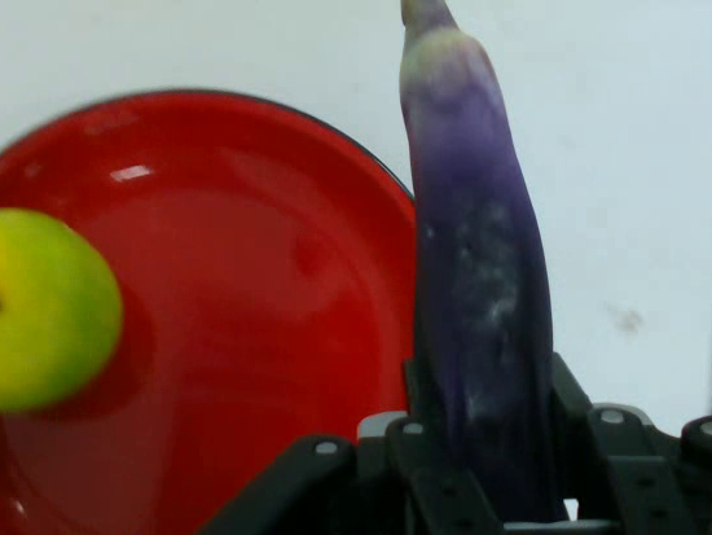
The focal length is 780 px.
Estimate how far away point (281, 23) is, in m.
0.403
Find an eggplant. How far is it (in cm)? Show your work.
Pixel: (483, 303)
Edges: (418, 265), (543, 256)
Apparent span = √((543 − 418)² + (265 − 256)²) = 125 px
Real span ≈ 2.6 cm
Depth = focal length × real span / apparent span = 780 × 2.6 / 125 = 16.2 cm
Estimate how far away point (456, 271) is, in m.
0.162
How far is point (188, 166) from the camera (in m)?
0.373
